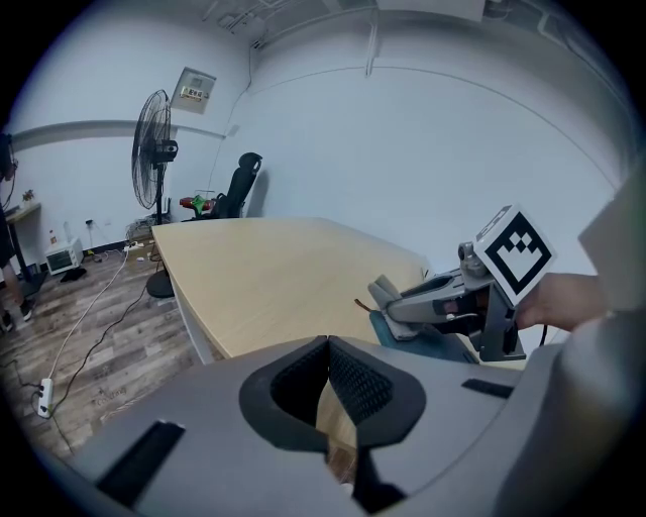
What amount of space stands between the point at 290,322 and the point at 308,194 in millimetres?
1223

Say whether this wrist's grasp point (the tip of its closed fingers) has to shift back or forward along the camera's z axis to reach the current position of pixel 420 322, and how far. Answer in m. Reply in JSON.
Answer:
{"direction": "forward", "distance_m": 0.045}

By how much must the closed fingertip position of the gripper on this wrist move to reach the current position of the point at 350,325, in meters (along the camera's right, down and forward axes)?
(0.028, 0.044, 0.101)

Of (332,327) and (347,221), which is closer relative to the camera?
(332,327)

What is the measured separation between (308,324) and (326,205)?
43.54 inches

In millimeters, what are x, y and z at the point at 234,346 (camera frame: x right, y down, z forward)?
(-94, 92, 132)

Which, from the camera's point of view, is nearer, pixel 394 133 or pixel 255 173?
pixel 394 133

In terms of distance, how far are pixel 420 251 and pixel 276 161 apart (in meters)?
1.49

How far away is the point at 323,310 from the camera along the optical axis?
226 mm

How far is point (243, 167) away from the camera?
1.07 m

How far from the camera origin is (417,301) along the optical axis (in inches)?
6.20

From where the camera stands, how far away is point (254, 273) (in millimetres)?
265

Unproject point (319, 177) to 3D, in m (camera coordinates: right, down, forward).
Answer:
(-0.051, -0.660, 1.147)

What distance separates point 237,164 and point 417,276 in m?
2.17

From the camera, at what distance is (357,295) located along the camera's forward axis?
290 millimetres

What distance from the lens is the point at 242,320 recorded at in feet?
0.55

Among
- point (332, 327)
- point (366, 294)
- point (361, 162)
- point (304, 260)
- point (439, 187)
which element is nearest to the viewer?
point (332, 327)

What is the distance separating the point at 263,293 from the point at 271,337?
0.270ft

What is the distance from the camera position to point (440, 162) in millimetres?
730

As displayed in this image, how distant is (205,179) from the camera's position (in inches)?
62.67

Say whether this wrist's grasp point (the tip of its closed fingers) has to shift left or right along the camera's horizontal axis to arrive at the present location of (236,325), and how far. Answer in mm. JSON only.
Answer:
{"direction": "left", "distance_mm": 113}

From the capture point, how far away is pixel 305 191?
4.065ft

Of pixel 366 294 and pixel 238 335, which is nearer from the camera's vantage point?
pixel 238 335

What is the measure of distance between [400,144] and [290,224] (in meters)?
0.91

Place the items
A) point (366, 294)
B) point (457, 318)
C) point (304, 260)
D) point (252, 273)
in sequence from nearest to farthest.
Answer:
1. point (457, 318)
2. point (252, 273)
3. point (366, 294)
4. point (304, 260)

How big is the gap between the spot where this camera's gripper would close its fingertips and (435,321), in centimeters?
11.8

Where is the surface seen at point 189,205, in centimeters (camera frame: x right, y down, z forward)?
(-111.5, -43.7, 96.6)
